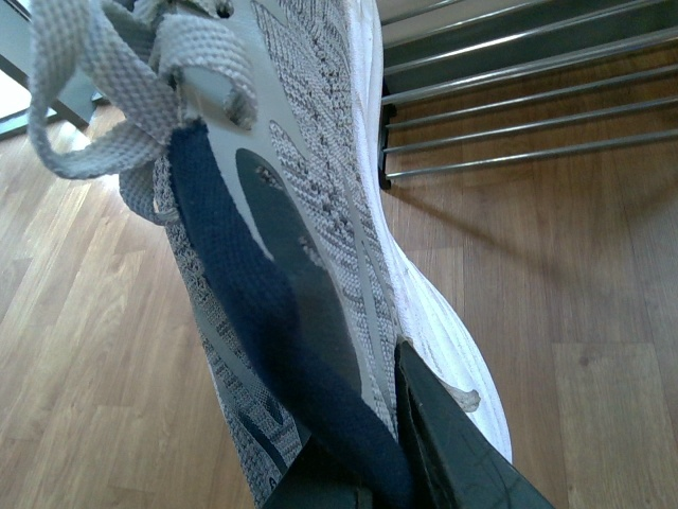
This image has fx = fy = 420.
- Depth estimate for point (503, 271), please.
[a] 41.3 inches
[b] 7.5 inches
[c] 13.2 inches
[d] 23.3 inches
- d
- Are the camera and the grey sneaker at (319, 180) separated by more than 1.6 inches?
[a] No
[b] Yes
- b
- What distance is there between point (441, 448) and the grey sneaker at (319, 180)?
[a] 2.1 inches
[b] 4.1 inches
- a
